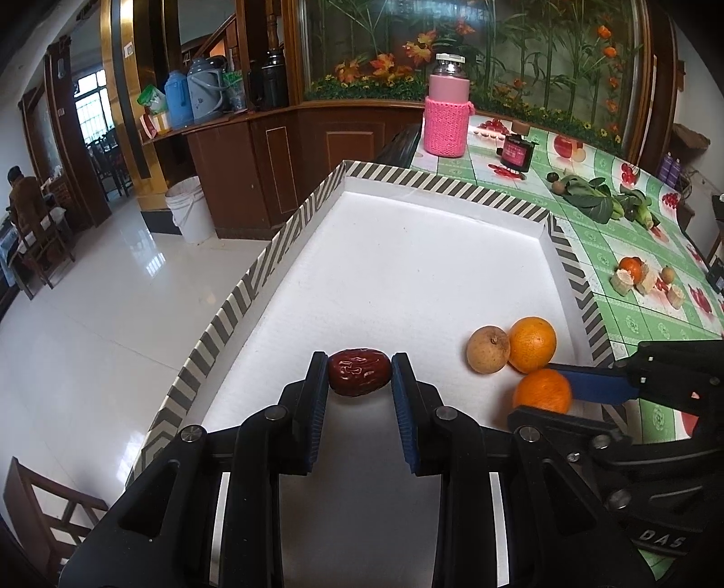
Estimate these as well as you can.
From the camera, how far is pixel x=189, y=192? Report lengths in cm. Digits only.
137.5
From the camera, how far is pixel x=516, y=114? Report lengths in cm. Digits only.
94.8
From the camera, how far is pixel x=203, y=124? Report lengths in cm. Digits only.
103.3
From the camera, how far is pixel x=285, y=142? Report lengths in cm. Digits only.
121.2
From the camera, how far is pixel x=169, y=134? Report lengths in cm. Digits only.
109.5
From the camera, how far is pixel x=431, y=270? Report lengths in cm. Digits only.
20.8
